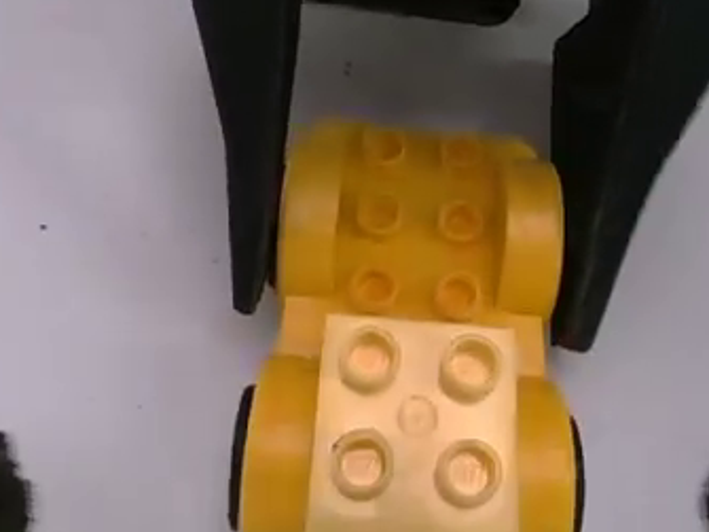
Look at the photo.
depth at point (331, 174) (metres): 0.160
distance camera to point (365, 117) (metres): 0.206
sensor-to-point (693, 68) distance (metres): 0.139
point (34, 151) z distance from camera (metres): 0.200
